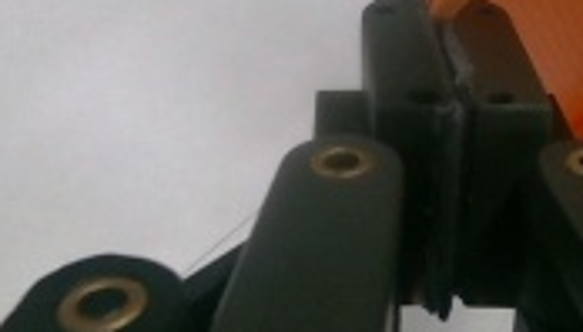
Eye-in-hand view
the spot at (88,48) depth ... 25.2 cm
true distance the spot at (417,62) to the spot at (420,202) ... 2.0 cm
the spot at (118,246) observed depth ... 23.4 cm
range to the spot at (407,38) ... 10.3 cm
